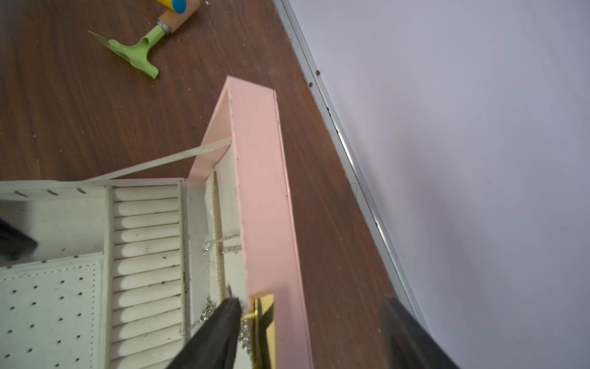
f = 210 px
- Point (219,166) — depth? Report lengths in millimeters. Answer in a sentence.
- Point (219,166) is at a depth of 190 millimeters.
- Point (505,139) — depth? Report lengths in millimeters. Answer in a sentence.
- Point (505,139) is at a depth of 214 millimeters.
- Point (466,26) — depth? Report lengths in millimeters. Answer in a sentence.
- Point (466,26) is at a depth of 213 millimeters.
- Point (468,342) — depth? Report lengths in millimeters. Answer in a sentence.
- Point (468,342) is at a depth of 324 millimeters.
